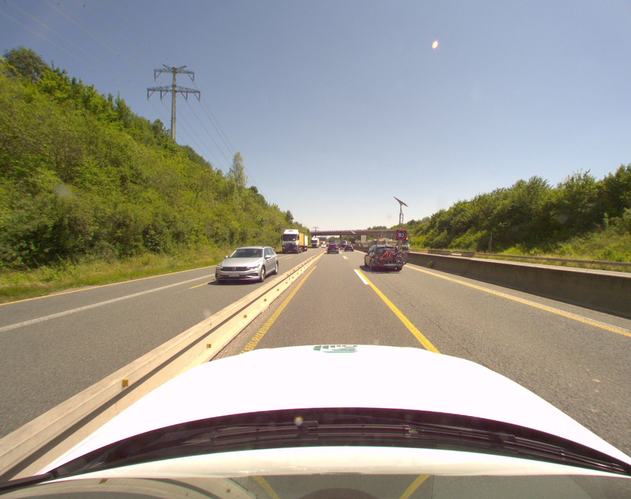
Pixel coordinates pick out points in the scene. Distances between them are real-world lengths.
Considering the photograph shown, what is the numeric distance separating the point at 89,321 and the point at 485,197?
68.7 metres

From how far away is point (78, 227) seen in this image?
13344 mm

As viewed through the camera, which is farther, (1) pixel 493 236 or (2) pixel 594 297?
(1) pixel 493 236

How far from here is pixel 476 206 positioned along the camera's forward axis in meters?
61.9

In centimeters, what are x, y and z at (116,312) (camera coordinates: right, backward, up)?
(-454, -664, -143)

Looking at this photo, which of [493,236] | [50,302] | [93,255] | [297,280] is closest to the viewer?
[50,302]

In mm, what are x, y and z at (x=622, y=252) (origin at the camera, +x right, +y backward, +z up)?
(29871, -24686, -312)

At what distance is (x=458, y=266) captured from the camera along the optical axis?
13.0 metres

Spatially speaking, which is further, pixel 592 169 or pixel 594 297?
pixel 592 169

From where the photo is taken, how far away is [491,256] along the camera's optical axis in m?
39.9

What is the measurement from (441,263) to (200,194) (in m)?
26.7

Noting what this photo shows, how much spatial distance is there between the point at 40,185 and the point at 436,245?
74327mm

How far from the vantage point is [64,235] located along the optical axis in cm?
1303

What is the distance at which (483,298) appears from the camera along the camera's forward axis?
280 inches

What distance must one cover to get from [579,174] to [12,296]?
5316 centimetres

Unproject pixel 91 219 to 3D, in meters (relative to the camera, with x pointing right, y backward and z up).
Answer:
(-10.70, -13.79, 1.42)

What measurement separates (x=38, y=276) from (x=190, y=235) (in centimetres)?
1569

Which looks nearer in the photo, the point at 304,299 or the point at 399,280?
the point at 304,299

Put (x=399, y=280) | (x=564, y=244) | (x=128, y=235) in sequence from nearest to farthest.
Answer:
(x=399, y=280)
(x=128, y=235)
(x=564, y=244)

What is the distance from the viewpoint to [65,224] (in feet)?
40.7

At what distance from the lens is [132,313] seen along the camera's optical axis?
6.41 m

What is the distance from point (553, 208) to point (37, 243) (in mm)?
54416

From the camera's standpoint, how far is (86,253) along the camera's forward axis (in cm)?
1464
